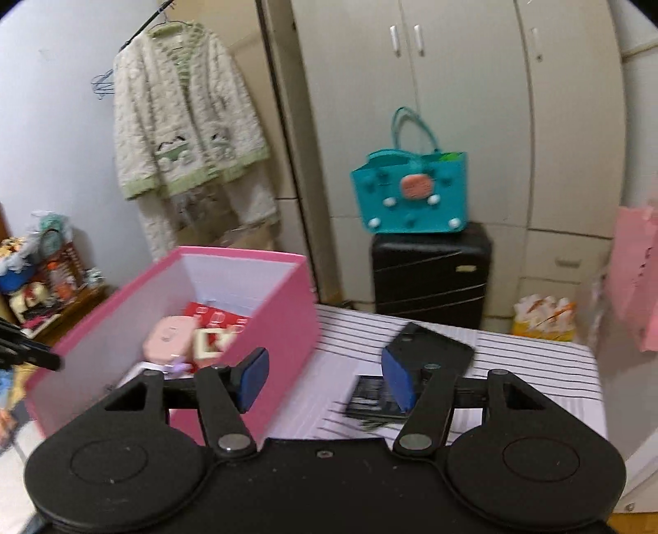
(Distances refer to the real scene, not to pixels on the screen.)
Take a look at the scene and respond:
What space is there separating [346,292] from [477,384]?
123.0cm

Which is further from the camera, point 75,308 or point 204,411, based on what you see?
point 75,308

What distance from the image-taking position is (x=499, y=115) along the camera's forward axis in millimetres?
692

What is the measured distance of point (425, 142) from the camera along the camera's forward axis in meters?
0.844

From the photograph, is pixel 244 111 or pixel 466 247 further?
pixel 244 111

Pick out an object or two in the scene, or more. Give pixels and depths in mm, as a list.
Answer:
- teal bag (411, 193): 756 mm
- black phone (432, 349): 314 mm
- dark card (370, 401): 271 mm
- black suitcase (432, 275): 838 mm
- pink box (271, 329): 267 mm
- robe (185, 123): 868 mm

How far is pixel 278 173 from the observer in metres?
1.259

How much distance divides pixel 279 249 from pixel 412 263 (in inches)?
31.96

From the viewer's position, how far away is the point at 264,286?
0.362 meters

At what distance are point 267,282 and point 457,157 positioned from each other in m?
0.714

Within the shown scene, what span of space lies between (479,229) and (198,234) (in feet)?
4.354

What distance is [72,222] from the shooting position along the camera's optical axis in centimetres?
109.3

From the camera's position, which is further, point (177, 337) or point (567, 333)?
point (567, 333)

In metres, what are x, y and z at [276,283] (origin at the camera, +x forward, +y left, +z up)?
(0.350, 0.055, 0.002)

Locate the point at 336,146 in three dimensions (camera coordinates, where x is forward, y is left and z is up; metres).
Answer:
(0.969, -0.043, 0.474)

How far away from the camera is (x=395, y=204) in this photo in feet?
2.684

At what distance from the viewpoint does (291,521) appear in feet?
0.121

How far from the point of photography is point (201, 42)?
0.811 metres
